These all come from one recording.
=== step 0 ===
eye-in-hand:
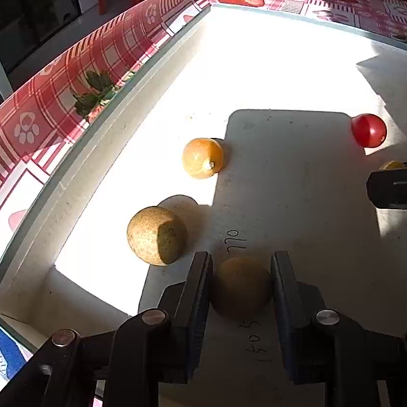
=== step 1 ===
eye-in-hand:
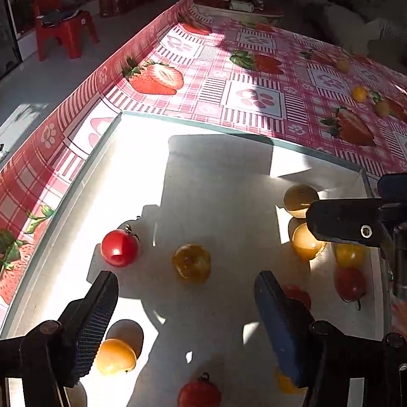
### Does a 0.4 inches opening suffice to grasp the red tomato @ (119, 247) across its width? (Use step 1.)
nope

